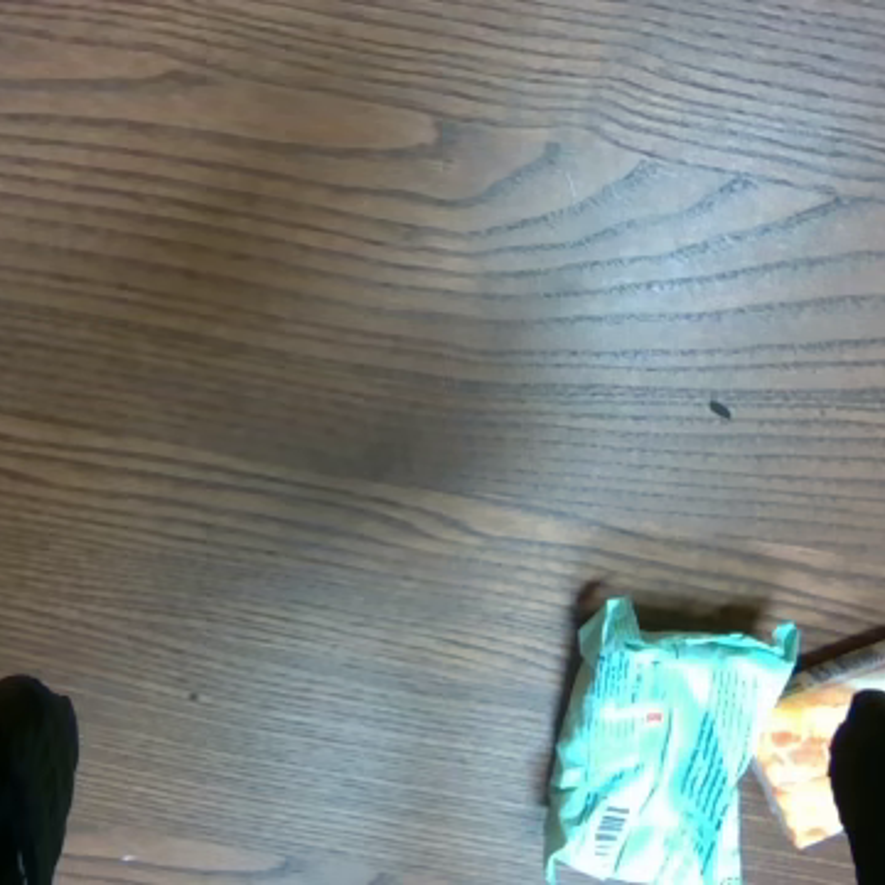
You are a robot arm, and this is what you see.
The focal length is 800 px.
Question: how far from the teal packet @ <674, 696> are the gripper tips right now
[A] 395 mm
[B] 198 mm
Answer: B

